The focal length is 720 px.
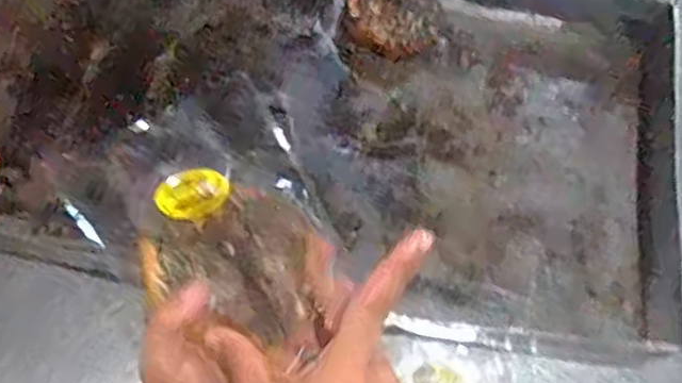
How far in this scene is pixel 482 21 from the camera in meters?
0.754

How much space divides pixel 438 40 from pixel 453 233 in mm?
204

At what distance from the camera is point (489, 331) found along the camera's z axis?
1.981 feet

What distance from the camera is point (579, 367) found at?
0.600 meters

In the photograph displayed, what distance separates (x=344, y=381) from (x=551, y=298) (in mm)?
363

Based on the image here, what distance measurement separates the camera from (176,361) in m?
0.340

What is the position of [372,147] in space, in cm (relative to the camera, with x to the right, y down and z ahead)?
(2.7, -4.0, 67.8)

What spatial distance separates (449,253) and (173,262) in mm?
338

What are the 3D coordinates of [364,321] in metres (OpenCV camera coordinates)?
(0.010, 0.057, 0.314)

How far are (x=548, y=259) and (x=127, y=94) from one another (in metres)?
0.426

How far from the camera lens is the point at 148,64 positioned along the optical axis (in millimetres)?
709

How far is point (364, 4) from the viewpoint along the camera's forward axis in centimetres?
71.0

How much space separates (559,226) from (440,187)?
110 mm

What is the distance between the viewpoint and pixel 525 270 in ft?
2.105

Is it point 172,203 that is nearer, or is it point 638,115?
point 172,203

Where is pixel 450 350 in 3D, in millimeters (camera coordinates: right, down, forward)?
(87, 131, 595)

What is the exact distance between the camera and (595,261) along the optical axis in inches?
25.60

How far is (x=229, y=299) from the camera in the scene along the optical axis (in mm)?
355

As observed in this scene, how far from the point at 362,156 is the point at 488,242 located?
13.6 cm
